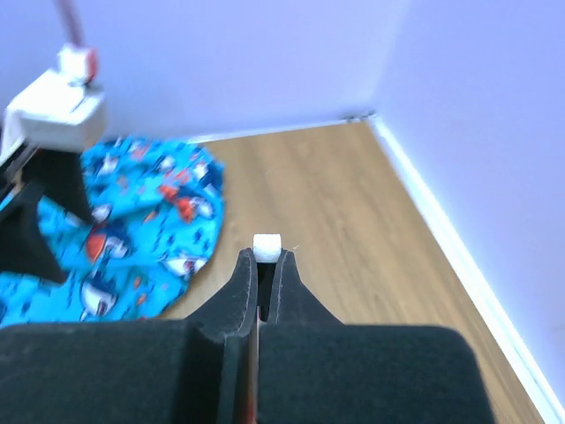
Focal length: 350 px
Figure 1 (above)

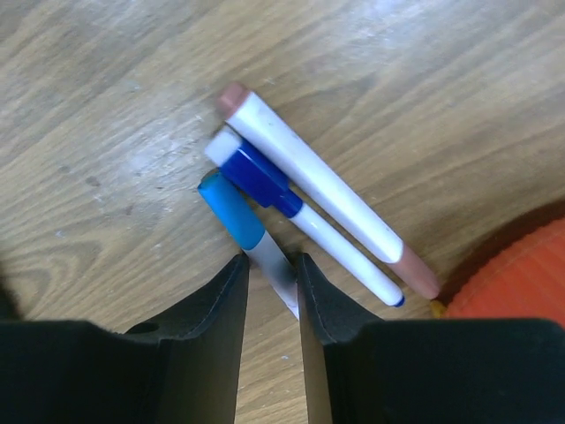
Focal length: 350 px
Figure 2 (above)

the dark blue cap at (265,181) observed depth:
12.0 cm.
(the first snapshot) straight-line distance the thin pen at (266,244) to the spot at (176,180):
40.4 cm.
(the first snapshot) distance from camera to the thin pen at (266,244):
13.9 cm.
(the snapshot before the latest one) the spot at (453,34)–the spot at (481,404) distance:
60.8 cm.
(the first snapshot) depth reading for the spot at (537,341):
46.0 cm.
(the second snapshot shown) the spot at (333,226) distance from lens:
14.3 cm.
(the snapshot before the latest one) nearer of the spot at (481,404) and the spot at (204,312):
The spot at (481,404).
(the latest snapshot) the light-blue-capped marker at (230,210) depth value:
12.7 cm.
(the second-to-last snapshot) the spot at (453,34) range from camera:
51.3 cm.
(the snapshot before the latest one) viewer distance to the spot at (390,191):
61.3 cm.
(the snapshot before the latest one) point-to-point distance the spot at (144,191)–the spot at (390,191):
40.5 cm.
